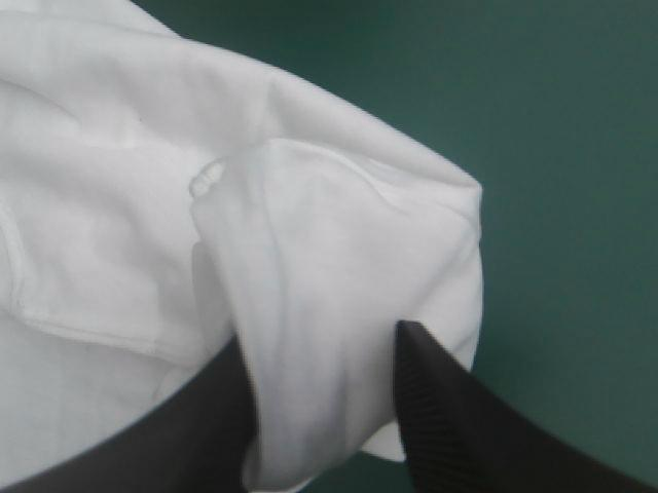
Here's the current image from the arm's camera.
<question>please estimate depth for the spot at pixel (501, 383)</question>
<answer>roughly 19.0 cm</answer>
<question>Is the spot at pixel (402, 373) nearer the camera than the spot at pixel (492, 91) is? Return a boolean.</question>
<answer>true</answer>
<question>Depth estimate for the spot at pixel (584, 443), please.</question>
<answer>roughly 18.4 cm</answer>
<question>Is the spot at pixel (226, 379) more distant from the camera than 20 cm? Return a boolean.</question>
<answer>false</answer>
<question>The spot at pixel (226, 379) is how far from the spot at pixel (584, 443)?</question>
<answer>roughly 15.4 cm</answer>
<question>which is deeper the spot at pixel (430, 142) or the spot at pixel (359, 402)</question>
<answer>the spot at pixel (430, 142)</answer>
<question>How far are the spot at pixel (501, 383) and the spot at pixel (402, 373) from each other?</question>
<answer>roughly 9.6 cm</answer>
